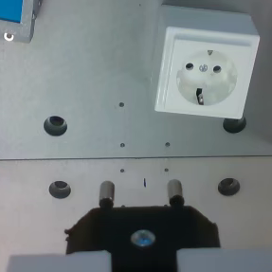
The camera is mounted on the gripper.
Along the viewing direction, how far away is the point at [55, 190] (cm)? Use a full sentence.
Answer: Relative to the camera, the point at [55, 190] sits at a depth of 47.8 cm.
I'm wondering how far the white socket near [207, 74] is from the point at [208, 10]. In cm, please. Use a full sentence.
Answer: distance from the point at [208, 10] to the white socket near [207, 74] is roughly 4.6 cm
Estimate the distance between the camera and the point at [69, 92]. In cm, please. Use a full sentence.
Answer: Along the camera's viewing axis, the point at [69, 92] is 43.3 cm out.
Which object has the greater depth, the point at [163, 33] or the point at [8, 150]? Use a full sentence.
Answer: Between the point at [163, 33] and the point at [8, 150], the greater distance from the camera belongs to the point at [8, 150].
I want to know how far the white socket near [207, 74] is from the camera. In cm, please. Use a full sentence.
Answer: The white socket near [207, 74] appears at a camera distance of 39.3 cm.
